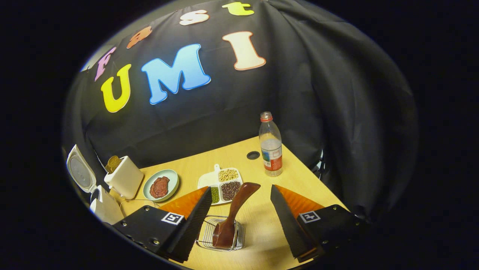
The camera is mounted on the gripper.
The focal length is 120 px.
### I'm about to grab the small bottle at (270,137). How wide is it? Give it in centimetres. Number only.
5.1

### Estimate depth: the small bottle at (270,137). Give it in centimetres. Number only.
27.7

